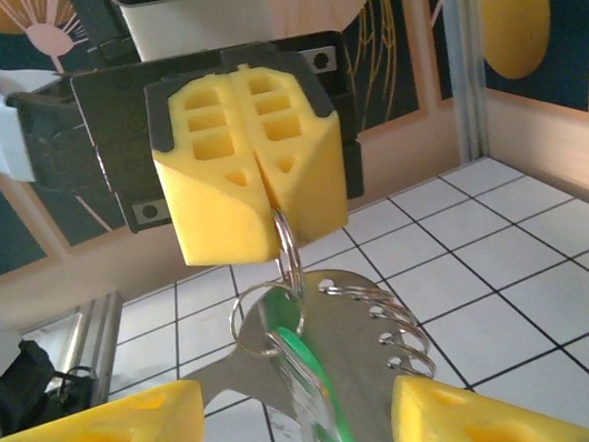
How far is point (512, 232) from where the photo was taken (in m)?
0.602

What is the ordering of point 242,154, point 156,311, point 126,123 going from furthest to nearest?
point 156,311
point 126,123
point 242,154

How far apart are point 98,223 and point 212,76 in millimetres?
672

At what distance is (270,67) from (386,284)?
48.7cm

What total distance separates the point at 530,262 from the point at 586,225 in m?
0.100

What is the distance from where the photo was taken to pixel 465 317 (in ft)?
1.644

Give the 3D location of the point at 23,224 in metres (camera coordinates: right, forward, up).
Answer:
(-0.442, 0.705, -0.006)

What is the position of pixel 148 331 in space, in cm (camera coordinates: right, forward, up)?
(-22.3, 66.0, -16.9)

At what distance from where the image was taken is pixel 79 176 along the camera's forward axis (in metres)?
0.249

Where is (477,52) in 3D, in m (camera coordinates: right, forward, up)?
(0.308, 0.753, 0.284)

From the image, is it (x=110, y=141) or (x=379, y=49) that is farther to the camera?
(x=379, y=49)

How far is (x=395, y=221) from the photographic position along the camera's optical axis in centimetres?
71.4

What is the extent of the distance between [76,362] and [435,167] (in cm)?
70.9

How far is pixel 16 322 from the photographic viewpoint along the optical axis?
0.766 metres

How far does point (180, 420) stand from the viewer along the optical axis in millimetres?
77

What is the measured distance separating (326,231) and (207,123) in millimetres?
45

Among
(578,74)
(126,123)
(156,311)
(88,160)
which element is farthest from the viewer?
(156,311)

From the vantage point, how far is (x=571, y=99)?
0.608 meters

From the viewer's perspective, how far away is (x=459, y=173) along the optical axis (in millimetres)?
780

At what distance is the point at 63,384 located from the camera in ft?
1.885

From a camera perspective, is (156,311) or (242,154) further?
(156,311)

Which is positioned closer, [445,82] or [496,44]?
[496,44]

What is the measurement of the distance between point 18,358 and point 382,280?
0.444 metres
